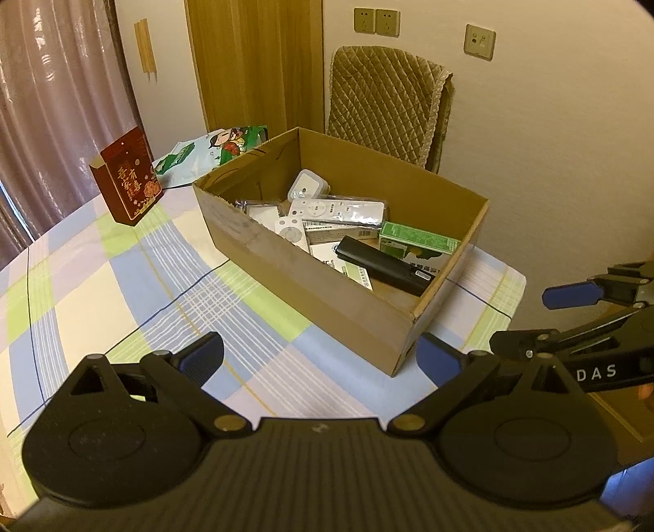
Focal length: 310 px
i need the depth for point (105, 76)
about 0.962 m

Depth reading at point (181, 469)?
about 0.043 m

Quick one: how much further out is point (288, 295) than point (417, 375)?
about 0.053 m

